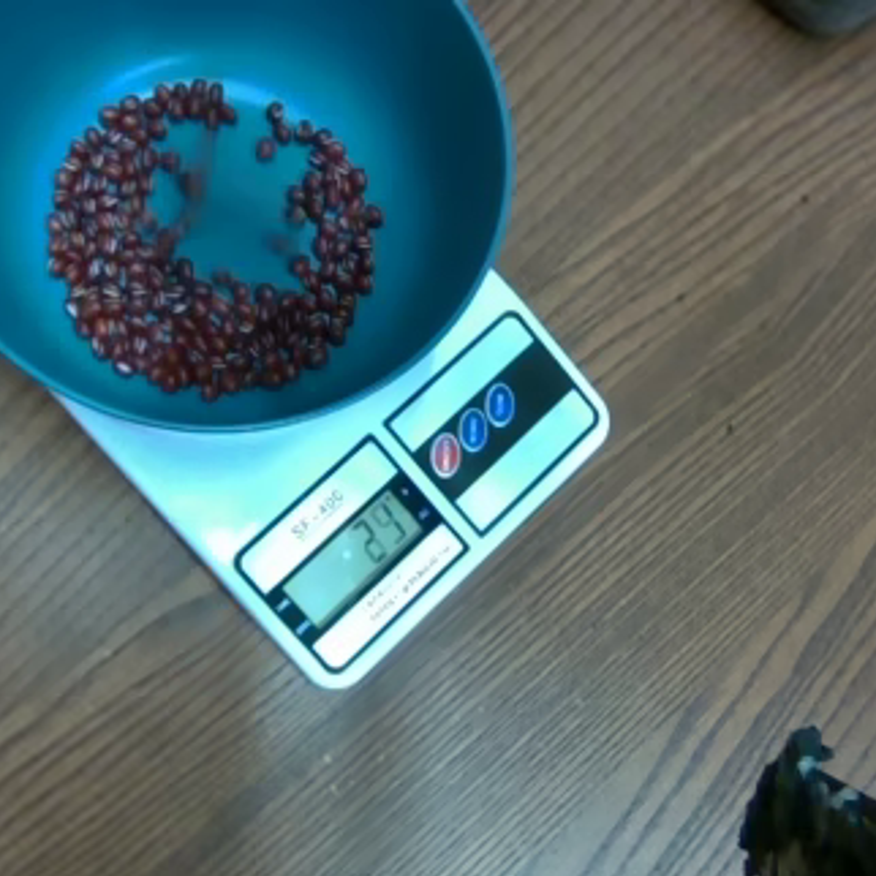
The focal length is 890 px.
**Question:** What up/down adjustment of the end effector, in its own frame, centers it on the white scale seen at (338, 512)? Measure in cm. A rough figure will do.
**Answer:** down 7cm

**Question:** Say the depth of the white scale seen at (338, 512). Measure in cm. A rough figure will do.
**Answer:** about 31cm

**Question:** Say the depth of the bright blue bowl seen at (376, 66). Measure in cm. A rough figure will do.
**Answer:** about 29cm

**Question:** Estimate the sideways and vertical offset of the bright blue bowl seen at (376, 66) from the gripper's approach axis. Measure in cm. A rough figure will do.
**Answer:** right 1cm / up 7cm

